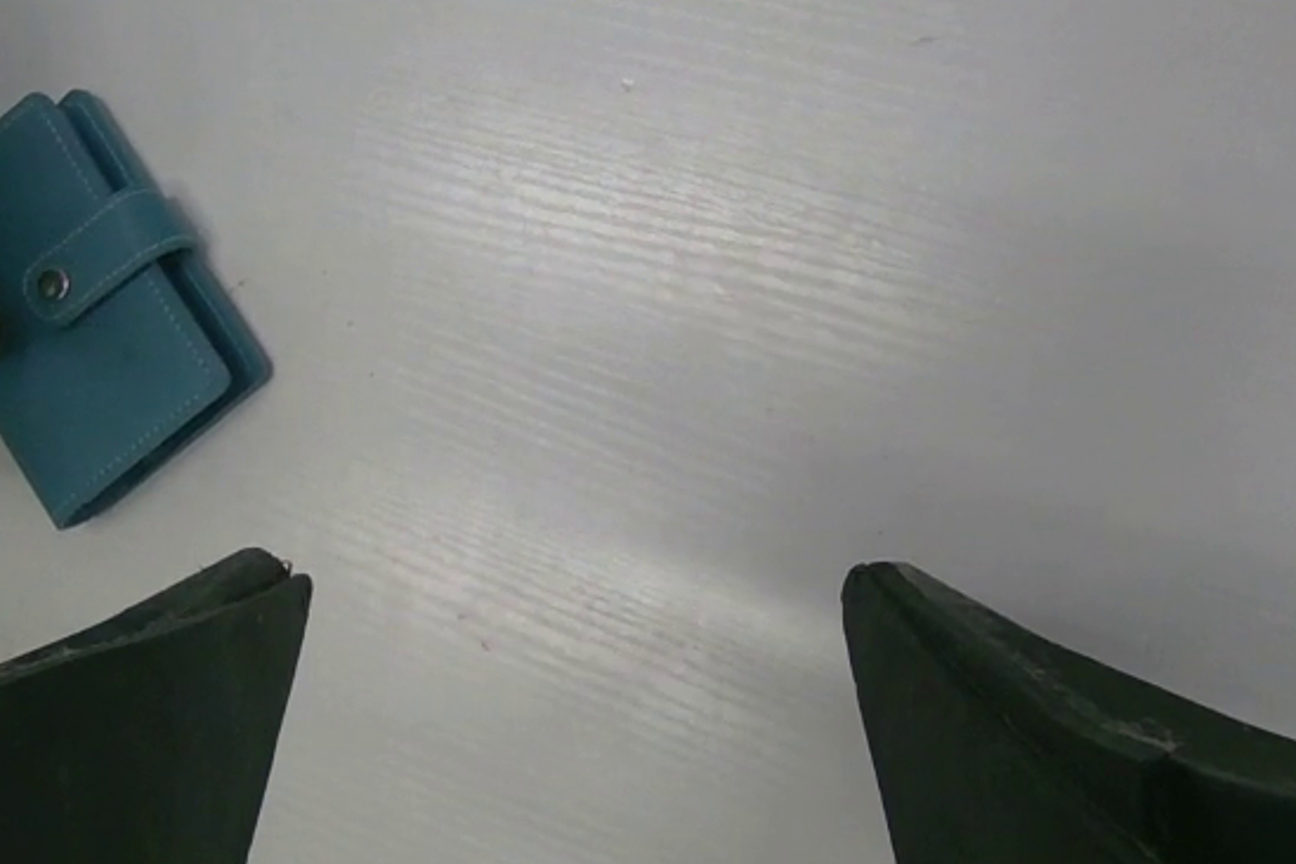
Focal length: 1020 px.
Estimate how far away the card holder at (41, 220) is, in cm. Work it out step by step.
True size ≈ 6.3 cm
Edge pixels: (7, 338), (191, 226)
Size in pixels = √((191 - 7)² + (338 - 226)²) = 215 px
Distance from the camera = focal length · true size / size in pixels = 1020 · 6.3 / 215 = 29.9 cm
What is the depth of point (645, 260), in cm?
26.1
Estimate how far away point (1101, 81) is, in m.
0.234
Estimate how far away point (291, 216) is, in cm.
28.5
